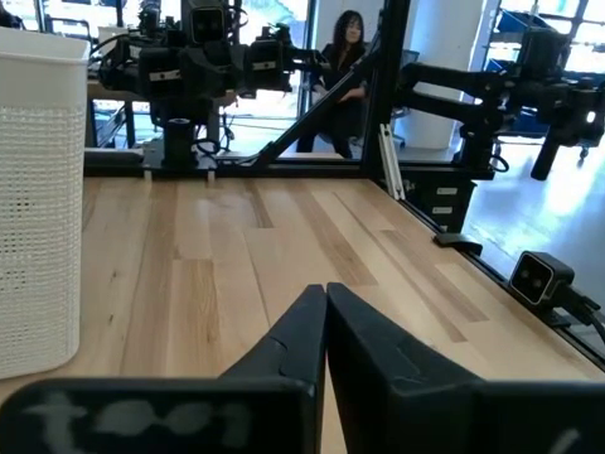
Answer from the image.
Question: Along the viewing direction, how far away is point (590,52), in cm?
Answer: 379.6

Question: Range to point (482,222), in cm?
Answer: 286.4

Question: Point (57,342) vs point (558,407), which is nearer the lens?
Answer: point (558,407)

